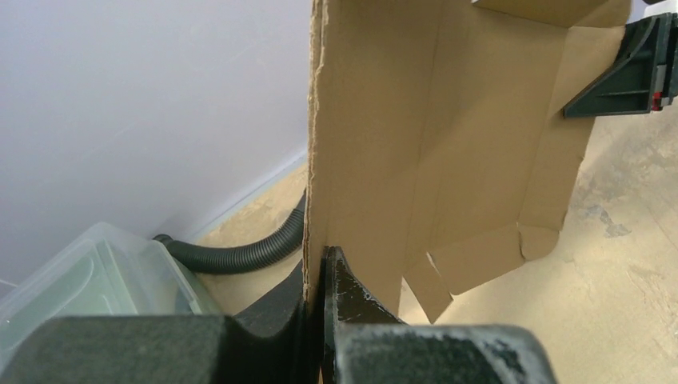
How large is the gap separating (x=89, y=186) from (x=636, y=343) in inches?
31.10

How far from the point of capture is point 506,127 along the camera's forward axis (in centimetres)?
35.6

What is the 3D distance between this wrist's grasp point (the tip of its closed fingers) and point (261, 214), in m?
0.54

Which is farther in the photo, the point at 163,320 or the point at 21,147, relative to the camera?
the point at 21,147

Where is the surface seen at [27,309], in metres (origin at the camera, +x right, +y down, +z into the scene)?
(-0.389, 0.140, 0.418)

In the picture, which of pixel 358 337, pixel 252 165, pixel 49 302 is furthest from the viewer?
pixel 252 165

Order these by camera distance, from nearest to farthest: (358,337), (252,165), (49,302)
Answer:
(358,337) < (49,302) < (252,165)

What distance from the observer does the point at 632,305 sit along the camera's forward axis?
0.42 metres

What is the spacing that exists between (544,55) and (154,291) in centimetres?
51.0

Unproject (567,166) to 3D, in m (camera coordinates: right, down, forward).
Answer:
(0.270, -0.035, 0.412)

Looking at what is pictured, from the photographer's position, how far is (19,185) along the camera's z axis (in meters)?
0.49

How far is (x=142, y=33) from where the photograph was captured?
0.47 metres

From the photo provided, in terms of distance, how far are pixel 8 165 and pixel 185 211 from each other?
0.857 feet

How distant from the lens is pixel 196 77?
0.54 m

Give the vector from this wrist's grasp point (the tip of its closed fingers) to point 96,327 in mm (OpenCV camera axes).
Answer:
(-16, -12, -116)

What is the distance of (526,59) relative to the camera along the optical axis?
1.087 ft

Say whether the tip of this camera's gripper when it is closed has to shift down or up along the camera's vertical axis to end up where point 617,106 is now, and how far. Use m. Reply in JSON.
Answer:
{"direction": "up", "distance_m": 0.123}

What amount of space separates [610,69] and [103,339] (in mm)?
480

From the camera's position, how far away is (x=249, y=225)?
0.66m

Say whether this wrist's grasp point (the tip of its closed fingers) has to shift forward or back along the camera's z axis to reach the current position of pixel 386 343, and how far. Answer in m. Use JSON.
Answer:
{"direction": "back", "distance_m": 0.117}

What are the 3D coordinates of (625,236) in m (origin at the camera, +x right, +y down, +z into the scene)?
(0.384, 0.056, 0.463)

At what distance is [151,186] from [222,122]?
168 mm

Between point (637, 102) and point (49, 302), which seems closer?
point (637, 102)

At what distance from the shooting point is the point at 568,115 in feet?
1.27

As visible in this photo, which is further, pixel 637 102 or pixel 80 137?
pixel 80 137

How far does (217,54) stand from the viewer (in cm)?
53.6

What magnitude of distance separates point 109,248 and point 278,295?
448 millimetres
